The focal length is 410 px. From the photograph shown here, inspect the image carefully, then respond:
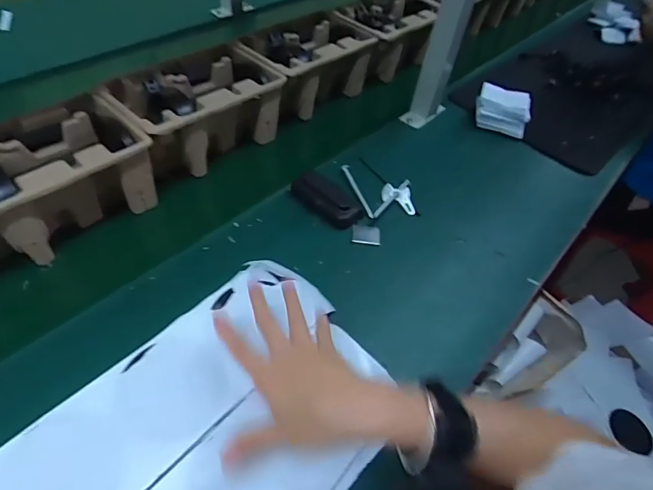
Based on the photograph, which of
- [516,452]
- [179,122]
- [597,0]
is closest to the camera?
[516,452]

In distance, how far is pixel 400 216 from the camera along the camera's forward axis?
584 mm

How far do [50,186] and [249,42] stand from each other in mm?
395

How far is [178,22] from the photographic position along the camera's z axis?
3.062 ft

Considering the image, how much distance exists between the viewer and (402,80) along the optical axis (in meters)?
0.851

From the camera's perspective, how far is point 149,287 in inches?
19.10

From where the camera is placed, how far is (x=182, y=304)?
0.497m

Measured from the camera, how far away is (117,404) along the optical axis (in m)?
0.357

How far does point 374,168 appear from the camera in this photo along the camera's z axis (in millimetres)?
632

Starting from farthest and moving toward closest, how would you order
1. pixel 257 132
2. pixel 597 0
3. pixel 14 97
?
pixel 597 0
pixel 14 97
pixel 257 132

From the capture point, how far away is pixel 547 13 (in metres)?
1.354

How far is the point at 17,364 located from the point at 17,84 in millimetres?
657

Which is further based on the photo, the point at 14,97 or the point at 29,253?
the point at 14,97

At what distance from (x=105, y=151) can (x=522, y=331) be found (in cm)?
76.5

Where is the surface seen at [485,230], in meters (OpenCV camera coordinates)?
(0.224, -0.020, 0.572)

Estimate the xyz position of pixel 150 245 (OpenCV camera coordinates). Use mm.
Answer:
(-262, 1, 606)

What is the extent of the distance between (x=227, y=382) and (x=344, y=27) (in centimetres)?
65.3

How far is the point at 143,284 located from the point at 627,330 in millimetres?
1029

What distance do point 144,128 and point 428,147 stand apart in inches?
17.87

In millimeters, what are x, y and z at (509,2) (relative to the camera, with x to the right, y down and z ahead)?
(477, -633, 1058)

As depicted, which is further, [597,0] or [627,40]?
[597,0]

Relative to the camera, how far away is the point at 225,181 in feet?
2.157
